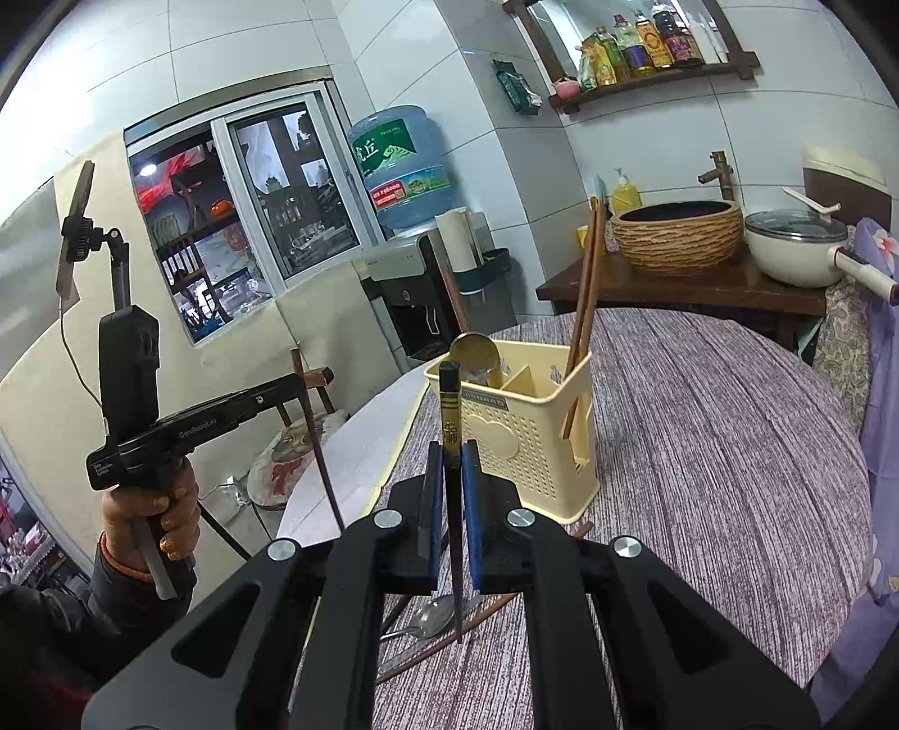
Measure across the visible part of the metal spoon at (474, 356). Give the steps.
Physical size ≈ 5.2 cm
Endpoints: (449, 348), (500, 365)
Size in pixels = sqrt((500 - 449)^2 + (365 - 348)^2) = 54 px
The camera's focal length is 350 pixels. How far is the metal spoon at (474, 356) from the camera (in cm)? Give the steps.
Distance from the camera = focal length * physical size / size in pixels = 350 * 5.2 / 54 = 33.7 cm
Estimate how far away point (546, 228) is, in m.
0.968
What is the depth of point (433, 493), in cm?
8.7
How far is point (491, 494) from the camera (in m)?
0.085
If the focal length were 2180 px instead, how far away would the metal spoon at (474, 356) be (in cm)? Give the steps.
Distance from the camera = focal length * physical size / size in pixels = 2180 * 5.2 / 54 = 209.9 cm
